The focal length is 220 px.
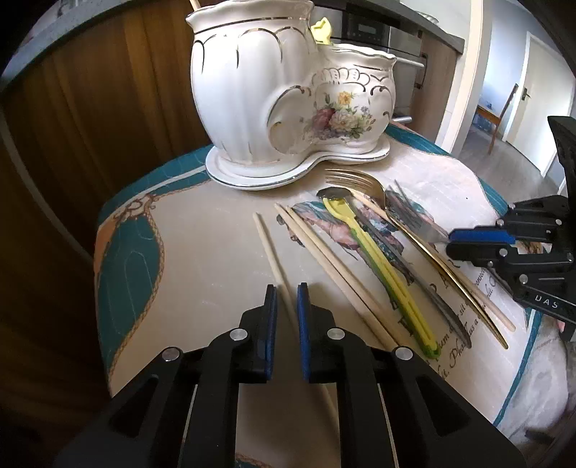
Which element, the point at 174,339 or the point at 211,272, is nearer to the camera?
the point at 174,339

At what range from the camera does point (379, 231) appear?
0.523 ft

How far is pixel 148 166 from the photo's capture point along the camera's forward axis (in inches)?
13.01

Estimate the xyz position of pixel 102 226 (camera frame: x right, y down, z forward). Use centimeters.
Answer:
(-18.9, -1.2, 16.6)

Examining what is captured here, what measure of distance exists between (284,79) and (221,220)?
0.11 m

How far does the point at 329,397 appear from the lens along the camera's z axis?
9.2cm

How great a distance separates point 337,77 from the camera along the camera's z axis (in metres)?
0.13

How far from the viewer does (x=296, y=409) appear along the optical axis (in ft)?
0.29

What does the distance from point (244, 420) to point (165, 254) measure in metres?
0.12

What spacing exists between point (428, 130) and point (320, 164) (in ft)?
3.39

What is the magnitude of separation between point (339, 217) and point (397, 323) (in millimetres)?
87

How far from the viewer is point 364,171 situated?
204 mm

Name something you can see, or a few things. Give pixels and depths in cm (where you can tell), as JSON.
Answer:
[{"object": "single wooden chopstick", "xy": [270, 248], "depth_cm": 15.1}, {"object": "printed teal-bordered quilted mat", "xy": [187, 230], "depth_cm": 15.9}, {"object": "yellow-green spoon", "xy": [378, 266], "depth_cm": 13.6}, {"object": "white floral ceramic utensil holder", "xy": [288, 97], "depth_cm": 11.4}, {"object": "yellow utensil", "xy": [322, 30]}, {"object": "gold fork", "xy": [360, 183], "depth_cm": 18.8}]

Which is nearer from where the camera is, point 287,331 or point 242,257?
point 287,331

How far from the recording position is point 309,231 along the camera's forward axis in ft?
0.52

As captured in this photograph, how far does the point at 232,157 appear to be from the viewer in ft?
0.51

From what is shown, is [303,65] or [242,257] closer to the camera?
[303,65]

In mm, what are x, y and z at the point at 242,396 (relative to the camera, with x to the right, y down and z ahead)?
(-24, 83, 92)
